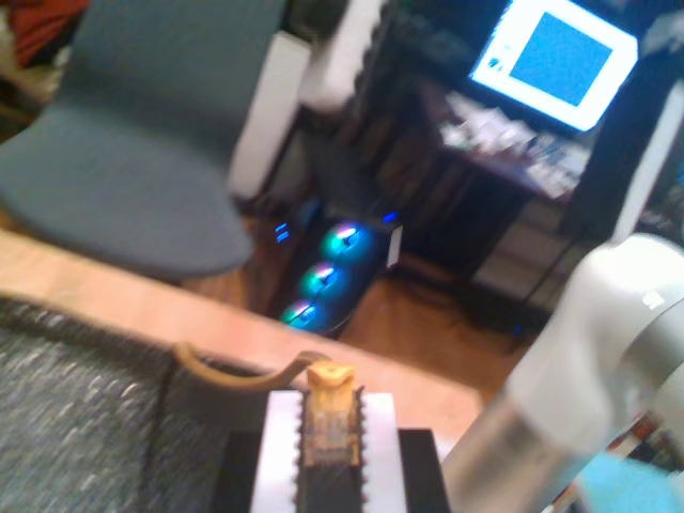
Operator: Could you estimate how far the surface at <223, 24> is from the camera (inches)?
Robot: 56.0 in
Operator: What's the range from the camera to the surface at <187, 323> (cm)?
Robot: 69.2 cm
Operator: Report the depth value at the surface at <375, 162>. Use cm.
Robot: 230.5 cm
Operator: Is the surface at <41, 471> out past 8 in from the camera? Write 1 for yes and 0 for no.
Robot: 1
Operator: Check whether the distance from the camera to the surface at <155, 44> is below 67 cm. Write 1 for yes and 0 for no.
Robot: 0
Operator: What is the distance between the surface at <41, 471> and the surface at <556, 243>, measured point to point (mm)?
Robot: 2414 mm
